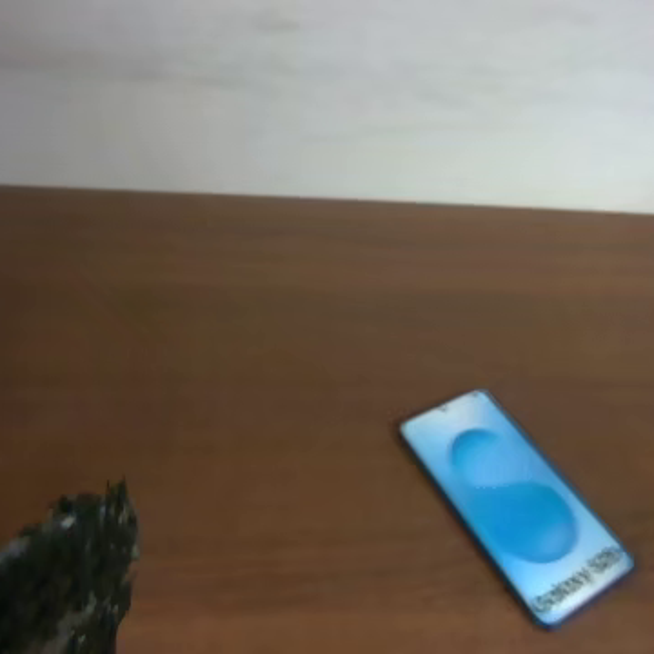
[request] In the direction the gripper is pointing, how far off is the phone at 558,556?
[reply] roughly 18.3cm
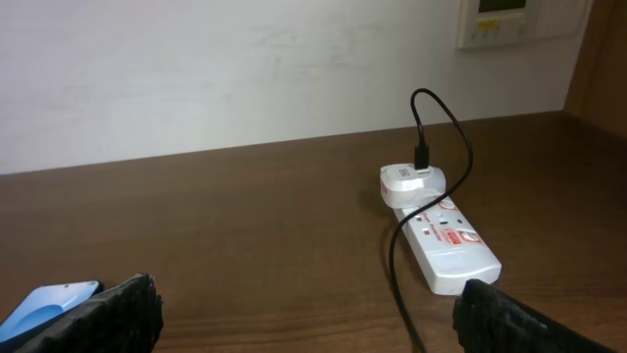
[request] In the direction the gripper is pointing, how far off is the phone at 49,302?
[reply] roughly 15.8cm
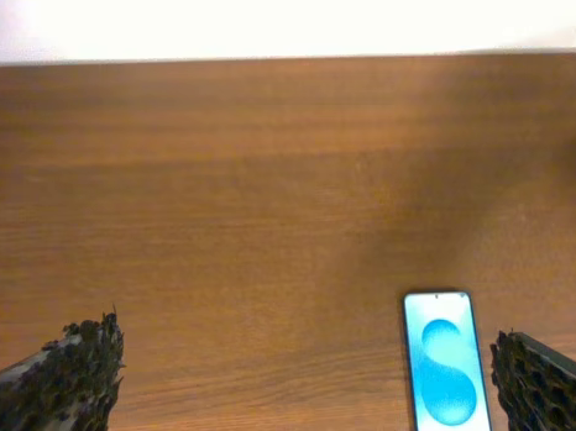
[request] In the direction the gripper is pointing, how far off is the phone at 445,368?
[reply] roughly 22.8cm
